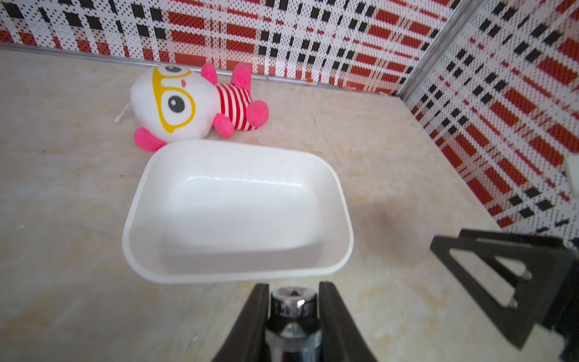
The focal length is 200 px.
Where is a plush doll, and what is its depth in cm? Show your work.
Location: (179, 100)
Edges: (134, 112), (250, 91)
Apparent size = sqrt((250 - 134)^2 + (112 - 91)^2) = 118 px
Actual size: about 18.1 cm
Depth = focal length * actual size / apparent size = 200 * 18.1 / 118 = 30.7 cm
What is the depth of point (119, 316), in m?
0.20
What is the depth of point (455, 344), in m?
0.28
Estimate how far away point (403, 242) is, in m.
0.35
